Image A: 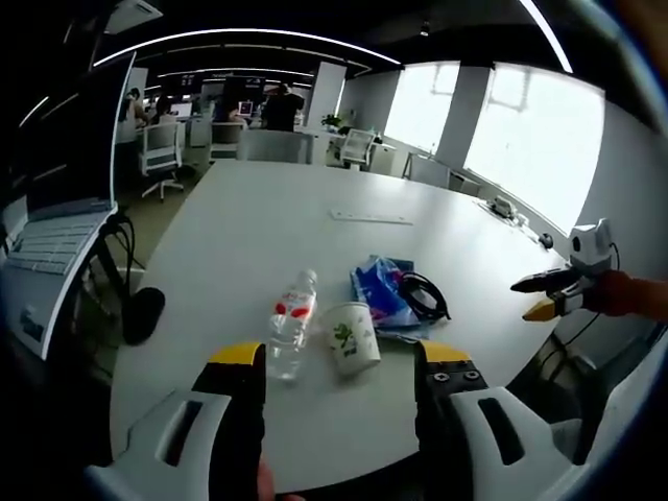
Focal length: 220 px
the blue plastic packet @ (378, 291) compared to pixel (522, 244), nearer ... the blue plastic packet @ (378, 291)
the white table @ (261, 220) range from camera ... 52.9 centimeters
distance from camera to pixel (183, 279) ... 31.0 centimeters
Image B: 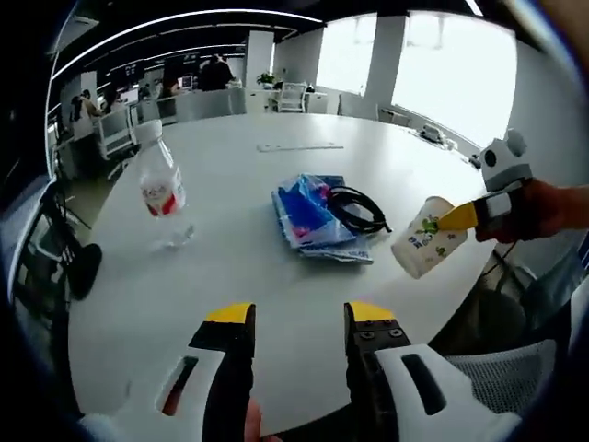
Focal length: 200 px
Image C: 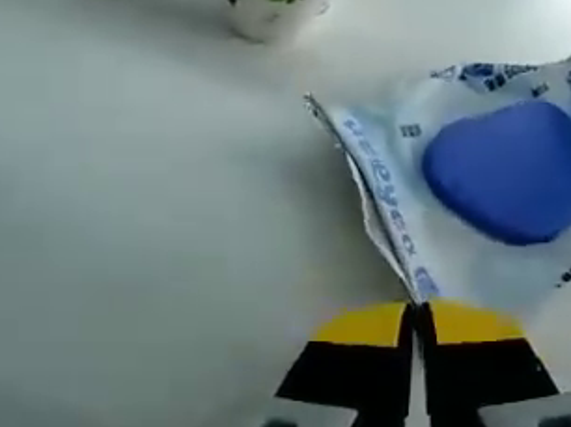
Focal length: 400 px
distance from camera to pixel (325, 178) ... 16.3 centimeters
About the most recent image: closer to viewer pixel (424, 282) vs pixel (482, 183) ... pixel (424, 282)
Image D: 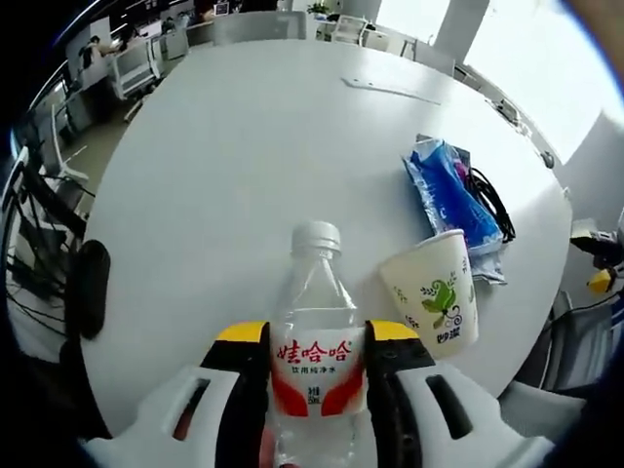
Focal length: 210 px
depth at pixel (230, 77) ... 31.1 centimeters
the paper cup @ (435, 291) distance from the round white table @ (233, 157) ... 22.0 centimeters
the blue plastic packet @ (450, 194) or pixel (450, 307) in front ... pixel (450, 307)
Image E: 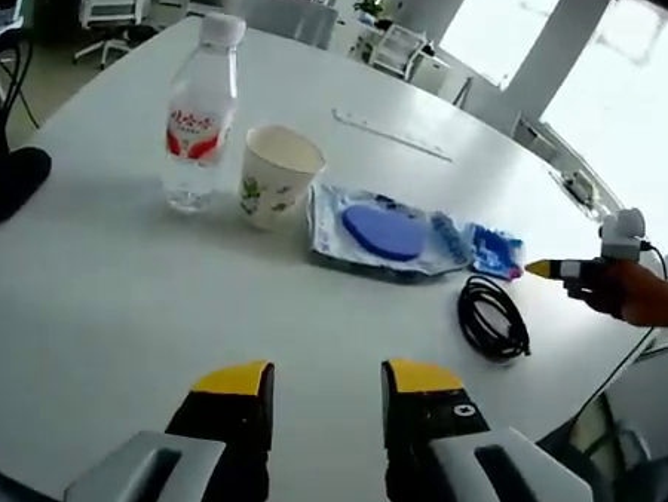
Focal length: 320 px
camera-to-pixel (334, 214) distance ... 34.7 centimeters
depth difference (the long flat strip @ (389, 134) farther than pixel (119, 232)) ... 36.8 centimeters
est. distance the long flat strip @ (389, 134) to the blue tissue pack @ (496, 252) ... 31.4 centimeters
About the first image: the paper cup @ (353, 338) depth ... 24.6 centimeters
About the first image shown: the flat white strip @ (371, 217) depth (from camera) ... 68.0 centimeters
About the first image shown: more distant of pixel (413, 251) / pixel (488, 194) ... pixel (488, 194)
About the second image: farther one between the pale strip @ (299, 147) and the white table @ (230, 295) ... the pale strip
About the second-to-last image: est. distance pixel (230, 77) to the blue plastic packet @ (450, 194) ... 44.7 centimeters
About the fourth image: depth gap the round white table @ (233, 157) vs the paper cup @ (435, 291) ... 9.5 centimeters
